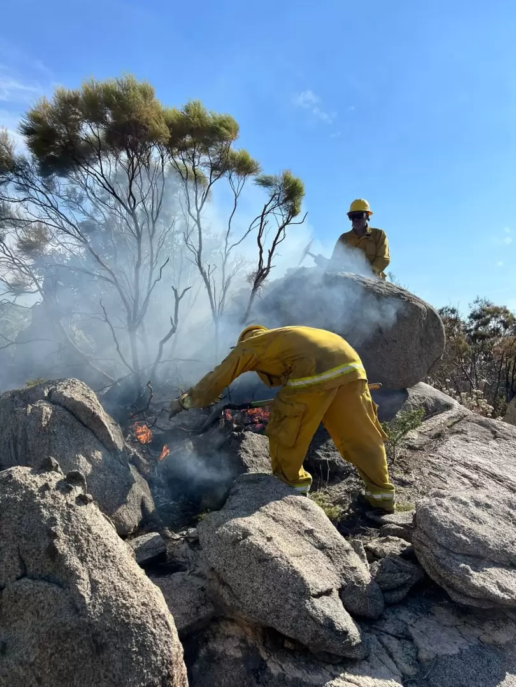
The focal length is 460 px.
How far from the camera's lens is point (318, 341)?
11.7 feet

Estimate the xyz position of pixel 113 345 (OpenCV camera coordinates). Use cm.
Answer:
(-267, 3, 851)

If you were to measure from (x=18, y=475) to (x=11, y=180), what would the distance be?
5.70m

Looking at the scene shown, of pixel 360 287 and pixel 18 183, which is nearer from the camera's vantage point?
pixel 360 287

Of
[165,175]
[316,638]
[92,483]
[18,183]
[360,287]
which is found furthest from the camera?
[165,175]

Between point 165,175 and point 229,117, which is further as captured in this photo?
point 165,175

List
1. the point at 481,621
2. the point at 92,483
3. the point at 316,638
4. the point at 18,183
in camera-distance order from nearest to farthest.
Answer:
the point at 316,638
the point at 481,621
the point at 92,483
the point at 18,183

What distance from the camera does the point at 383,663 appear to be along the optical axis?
217 centimetres

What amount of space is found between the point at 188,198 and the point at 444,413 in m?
4.90

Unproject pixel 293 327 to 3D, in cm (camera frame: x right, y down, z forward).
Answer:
(28, -13, 371)

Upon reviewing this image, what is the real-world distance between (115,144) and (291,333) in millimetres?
4198

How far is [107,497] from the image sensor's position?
3.06m

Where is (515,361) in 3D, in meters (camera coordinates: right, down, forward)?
(6.30, 0.44, 11.27)

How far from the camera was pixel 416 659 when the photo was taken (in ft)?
7.36

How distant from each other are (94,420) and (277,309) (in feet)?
10.5

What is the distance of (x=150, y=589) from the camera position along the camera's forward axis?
6.18 feet

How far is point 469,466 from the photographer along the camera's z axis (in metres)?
4.36

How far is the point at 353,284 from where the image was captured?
5457mm

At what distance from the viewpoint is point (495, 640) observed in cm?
238

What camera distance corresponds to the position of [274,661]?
2.11 metres

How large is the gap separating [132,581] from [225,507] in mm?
1024

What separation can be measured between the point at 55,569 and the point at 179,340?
19.9ft

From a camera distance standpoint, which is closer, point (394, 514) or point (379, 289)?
point (394, 514)
